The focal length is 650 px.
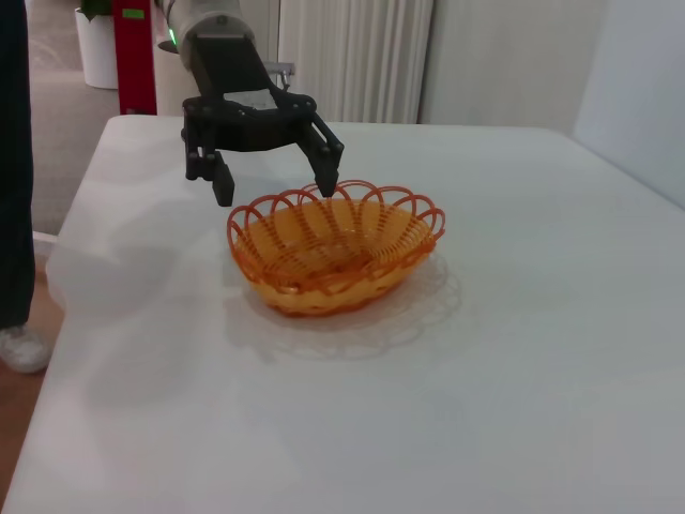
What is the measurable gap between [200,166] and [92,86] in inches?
139.05

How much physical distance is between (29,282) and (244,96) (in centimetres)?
125.7

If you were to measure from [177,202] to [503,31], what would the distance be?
1.077m

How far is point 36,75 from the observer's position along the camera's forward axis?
12.525 ft

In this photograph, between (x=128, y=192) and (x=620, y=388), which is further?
(x=128, y=192)

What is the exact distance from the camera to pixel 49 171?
2583 millimetres

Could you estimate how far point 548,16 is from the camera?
4.069 ft

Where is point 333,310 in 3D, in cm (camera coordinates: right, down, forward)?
(-1.1, 3.6, 45.4)

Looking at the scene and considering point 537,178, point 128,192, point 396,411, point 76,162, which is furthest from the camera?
point 76,162

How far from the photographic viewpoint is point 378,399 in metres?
0.373

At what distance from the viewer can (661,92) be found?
2.443 feet

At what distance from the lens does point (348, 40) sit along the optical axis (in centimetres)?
195.3

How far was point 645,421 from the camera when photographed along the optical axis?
1.235 feet

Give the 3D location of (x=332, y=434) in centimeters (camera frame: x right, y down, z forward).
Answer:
(-0.9, 9.3, 34.4)

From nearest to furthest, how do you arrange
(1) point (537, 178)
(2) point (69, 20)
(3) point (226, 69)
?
1. (3) point (226, 69)
2. (1) point (537, 178)
3. (2) point (69, 20)

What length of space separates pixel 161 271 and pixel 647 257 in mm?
415

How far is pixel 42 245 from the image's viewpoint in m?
1.930

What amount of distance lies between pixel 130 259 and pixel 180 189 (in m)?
0.151

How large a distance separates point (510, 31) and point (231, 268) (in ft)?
3.694

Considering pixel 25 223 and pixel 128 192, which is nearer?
pixel 128 192

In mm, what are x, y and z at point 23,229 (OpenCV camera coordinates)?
(-709, -62, 1421)

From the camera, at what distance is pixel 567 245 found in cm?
58.8

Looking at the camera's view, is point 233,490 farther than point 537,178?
No
